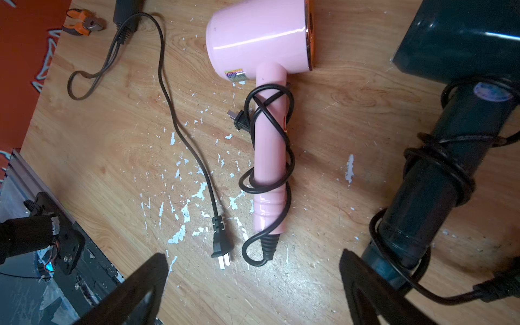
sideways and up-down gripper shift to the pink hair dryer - 0.003m to the right, 0.111m up
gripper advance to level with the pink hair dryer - 0.147m
